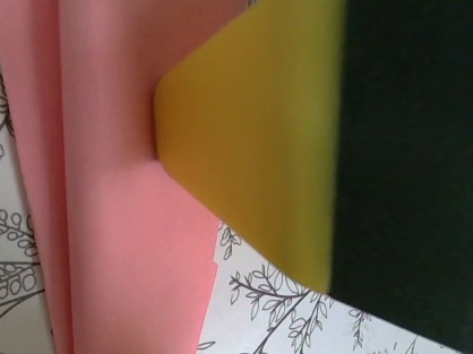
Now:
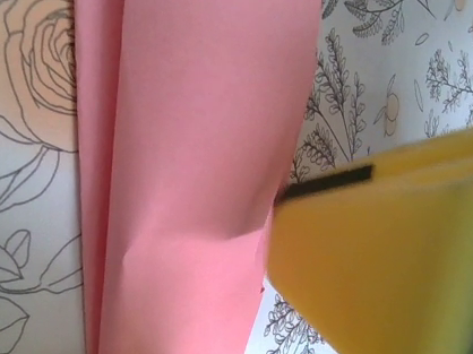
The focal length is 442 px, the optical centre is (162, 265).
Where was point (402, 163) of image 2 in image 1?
out of view
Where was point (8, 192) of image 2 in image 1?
moved
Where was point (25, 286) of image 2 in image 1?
moved
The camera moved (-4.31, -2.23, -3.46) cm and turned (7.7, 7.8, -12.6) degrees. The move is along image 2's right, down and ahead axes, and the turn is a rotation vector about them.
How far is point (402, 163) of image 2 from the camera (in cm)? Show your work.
Same point in image 1: out of view, so can't triangulate
Depth ≈ 9.7 cm
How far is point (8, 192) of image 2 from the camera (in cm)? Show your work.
Same point in image 1: it moved, so can't triangulate
Depth ≈ 6.6 cm
